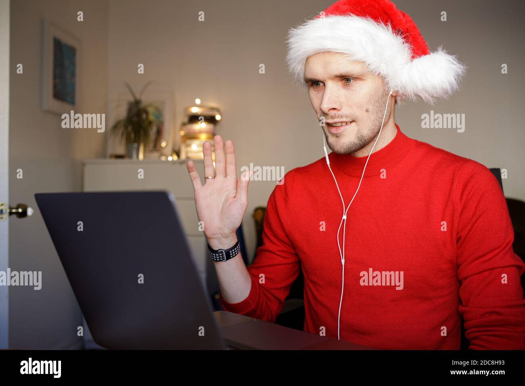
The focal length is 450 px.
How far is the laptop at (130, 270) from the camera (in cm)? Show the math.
Edge pixels: (35, 195), (226, 348)
True size ~ 34.0 cm
Size in pixels = sqrt((226 - 35)**2 + (348 - 195)**2) = 245 px
Depth = focal length * true size / size in pixels = 450 * 34.0 / 245 = 62.4 cm
